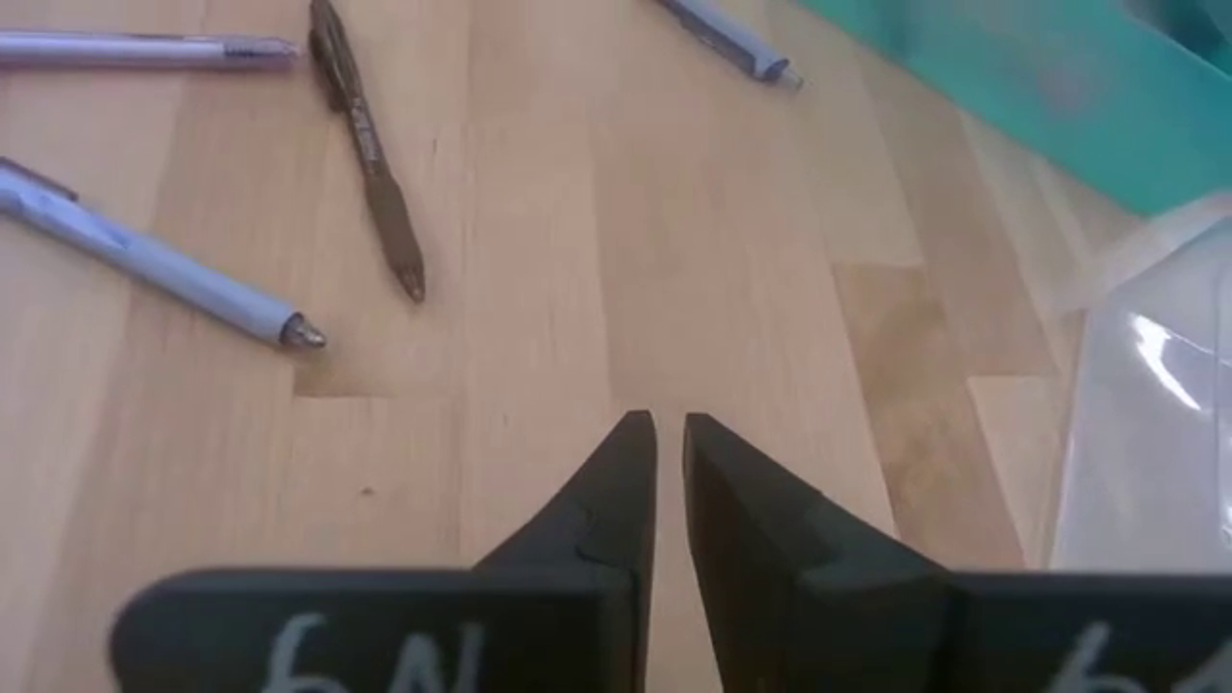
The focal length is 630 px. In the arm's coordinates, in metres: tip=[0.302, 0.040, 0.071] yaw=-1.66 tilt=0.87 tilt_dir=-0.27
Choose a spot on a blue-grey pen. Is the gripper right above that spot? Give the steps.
Blue-grey pen: pixel (35, 201)
Spot straight below the gripper: (593, 541)
Error right in the image ≈ -0.166 m
Error up in the image ≈ 0.085 m
Image right, in the arm's axes = (cos(yaw), sin(yaw)) = (cos(-1.66), sin(-1.66)) = (-0.089, -0.996)
Image up, in the arm's axes = (-sin(yaw), cos(yaw)) = (0.996, -0.089)
Move = error right × image right + error up × image up = -0.166 × (-0.089, -0.996) + 0.085 × (0.996, -0.089) = (0.099, 0.158) m
New position = tip + move = (0.302, 0.040) + (0.099, 0.158) = (0.401, 0.198) m
Length of the move = √(0.099² + 0.158²) = 0.186 m
Lined up (within 0.02 m)? 0.186 ≥ 0.02, so no
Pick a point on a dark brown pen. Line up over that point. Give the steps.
Dark brown pen: pixel (328, 37)
Spot straight below the gripper: (593, 541)
Error right in the image ≈ -0.107 m
Error up in the image ≈ 0.177 m
Image right, in the arm's axes = (cos(yaw), sin(yaw)) = (cos(-1.66), sin(-1.66)) = (-0.089, -0.996)
Image up, in the arm's axes = (-sin(yaw), cos(yaw)) = (0.996, -0.089)
Move = error right × image right + error up × image up = -0.107 × (-0.089, -0.996) + 0.177 × (0.996, -0.089) = (0.186, 0.091) m
New position = tip + move = (0.302, 0.040) + (0.186, 0.091) = (0.488, 0.131) m
Length of the move = √(0.186² + 0.091²) = 0.207 m
Lined up before the move (within 0.02 m)? 0.207 ≥ 0.02, so no
